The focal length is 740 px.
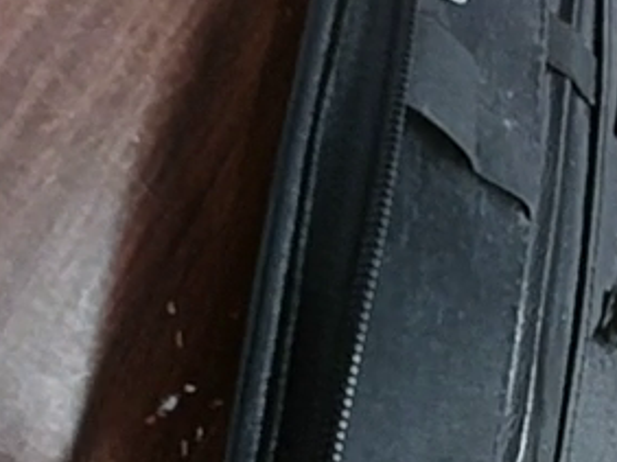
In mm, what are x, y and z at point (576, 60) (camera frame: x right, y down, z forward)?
(79, -51, 204)

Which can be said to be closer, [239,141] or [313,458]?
[313,458]

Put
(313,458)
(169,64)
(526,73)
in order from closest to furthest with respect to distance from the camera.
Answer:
(313,458), (169,64), (526,73)

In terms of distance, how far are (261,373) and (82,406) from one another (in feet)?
0.103

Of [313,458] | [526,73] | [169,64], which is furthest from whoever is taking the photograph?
[526,73]

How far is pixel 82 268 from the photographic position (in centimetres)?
11.8

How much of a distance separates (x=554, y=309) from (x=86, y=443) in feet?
0.400

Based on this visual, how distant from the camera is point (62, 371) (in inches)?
4.51

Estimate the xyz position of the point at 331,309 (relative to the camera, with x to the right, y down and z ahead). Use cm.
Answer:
(0.4, 1.2, 11.6)

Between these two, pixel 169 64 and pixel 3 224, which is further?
pixel 169 64

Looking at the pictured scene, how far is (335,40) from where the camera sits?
0.430 ft

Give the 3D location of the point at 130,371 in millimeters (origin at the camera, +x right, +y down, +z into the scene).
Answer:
(-31, 24, 122)

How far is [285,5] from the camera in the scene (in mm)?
149

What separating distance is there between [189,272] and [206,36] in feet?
0.147

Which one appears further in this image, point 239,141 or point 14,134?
point 239,141

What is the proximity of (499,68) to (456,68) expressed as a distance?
2.5 centimetres

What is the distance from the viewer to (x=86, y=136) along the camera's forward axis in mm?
120

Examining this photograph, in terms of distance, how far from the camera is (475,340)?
15.8 centimetres

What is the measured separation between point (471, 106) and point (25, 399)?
0.111 meters

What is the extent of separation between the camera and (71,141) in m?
0.118

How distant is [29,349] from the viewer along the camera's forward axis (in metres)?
0.111

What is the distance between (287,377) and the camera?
0.114 meters

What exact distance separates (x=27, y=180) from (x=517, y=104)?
12.1 cm
